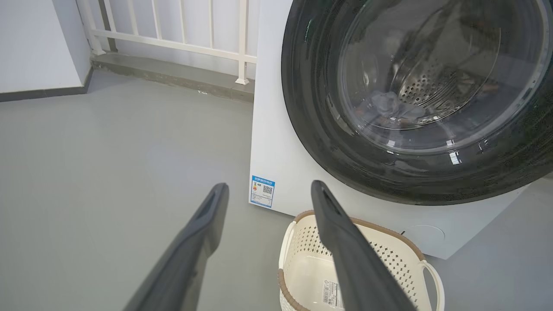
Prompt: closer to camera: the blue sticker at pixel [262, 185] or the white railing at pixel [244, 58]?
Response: The blue sticker

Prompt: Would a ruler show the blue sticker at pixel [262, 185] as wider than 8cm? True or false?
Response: False

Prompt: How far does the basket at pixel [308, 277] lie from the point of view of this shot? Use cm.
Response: 46.1cm

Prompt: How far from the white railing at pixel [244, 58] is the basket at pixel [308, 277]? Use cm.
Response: 96.0cm

